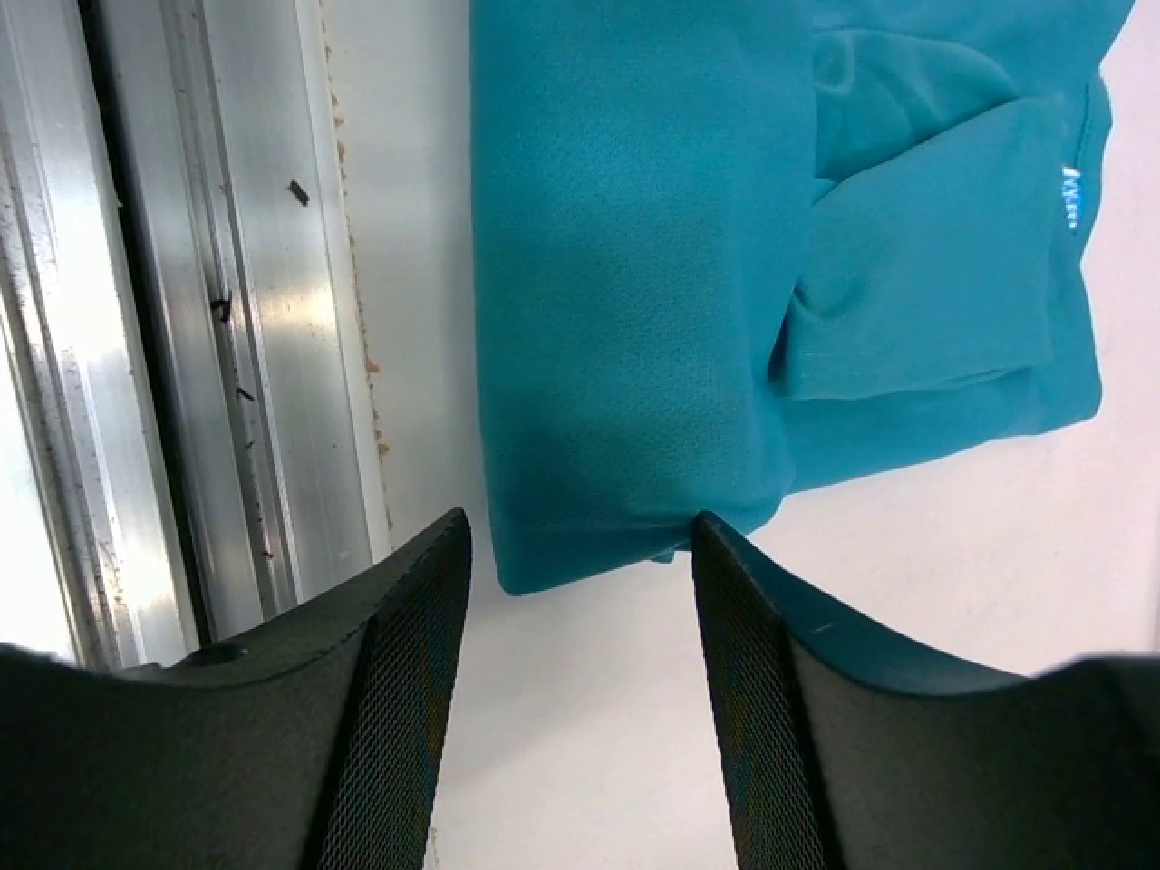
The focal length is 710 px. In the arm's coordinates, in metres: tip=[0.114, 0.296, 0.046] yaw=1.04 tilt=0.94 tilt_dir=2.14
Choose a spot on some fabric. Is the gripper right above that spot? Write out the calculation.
Fabric: at (780, 249)
Spot straight below the gripper: (573, 516)
Offset right in the picture ≈ 0.056 m
Offset up in the picture ≈ 0.061 m
Picture right, in the arm's axes = (cos(yaw), sin(yaw)) = (cos(1.04), sin(1.04)) = (0.506, 0.862)
Picture up, in the arm's axes = (-sin(yaw), cos(yaw)) = (-0.862, 0.506)
Move = offset right · picture right + offset up · picture up = 0.056 · (0.506, 0.862) + 0.061 · (-0.862, 0.506) = (-0.024, 0.079) m
Target = tip + move = (0.114, 0.296) + (-0.024, 0.079) = (0.090, 0.375) m
Distance to move = √((-0.024)² + 0.079²) = 0.083 m
Lined up (within 0.02 m)? 0.083 ≥ 0.02, so no
